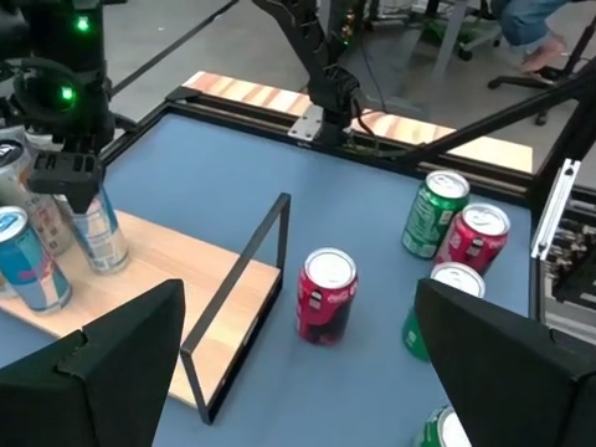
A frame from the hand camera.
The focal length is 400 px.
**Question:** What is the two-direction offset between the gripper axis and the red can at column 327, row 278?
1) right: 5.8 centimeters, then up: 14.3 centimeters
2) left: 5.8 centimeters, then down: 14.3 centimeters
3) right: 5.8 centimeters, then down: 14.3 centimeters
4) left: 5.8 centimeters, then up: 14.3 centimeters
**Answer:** 3)

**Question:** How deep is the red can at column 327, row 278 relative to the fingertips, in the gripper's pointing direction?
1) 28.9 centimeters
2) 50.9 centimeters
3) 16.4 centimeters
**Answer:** 1)

